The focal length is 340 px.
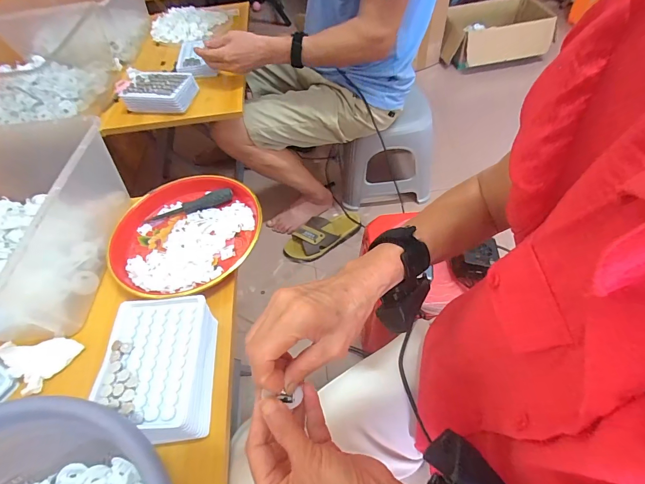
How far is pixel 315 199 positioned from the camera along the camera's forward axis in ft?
3.680

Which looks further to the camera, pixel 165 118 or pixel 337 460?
pixel 165 118

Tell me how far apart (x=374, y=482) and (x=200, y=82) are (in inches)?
32.31

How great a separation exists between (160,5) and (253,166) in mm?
668

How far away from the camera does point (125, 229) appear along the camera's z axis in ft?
1.686

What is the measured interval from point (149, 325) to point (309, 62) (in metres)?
0.620

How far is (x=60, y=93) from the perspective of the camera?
0.739m

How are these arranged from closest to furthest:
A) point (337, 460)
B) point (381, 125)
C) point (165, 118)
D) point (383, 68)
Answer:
1. point (337, 460)
2. point (165, 118)
3. point (383, 68)
4. point (381, 125)

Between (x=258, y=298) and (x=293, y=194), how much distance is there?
1.261ft

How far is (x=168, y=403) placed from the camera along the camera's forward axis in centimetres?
31.6

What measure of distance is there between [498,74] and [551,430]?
184.3 centimetres

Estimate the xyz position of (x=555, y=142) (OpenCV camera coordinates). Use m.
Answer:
(0.155, -0.066, 0.223)

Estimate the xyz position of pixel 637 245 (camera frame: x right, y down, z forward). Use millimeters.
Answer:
(113, 1, 121)

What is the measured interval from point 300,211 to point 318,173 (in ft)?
1.001

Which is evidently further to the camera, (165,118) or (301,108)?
(301,108)

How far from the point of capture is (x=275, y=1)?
1.802m

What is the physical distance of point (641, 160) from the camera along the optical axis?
169mm

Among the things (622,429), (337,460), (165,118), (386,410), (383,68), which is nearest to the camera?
(622,429)

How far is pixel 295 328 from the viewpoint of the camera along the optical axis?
0.783 ft

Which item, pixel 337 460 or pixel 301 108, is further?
pixel 301 108

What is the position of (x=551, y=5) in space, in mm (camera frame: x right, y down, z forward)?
(1377, -1420, 2019)

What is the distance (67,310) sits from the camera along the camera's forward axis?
0.438 metres

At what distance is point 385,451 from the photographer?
365mm
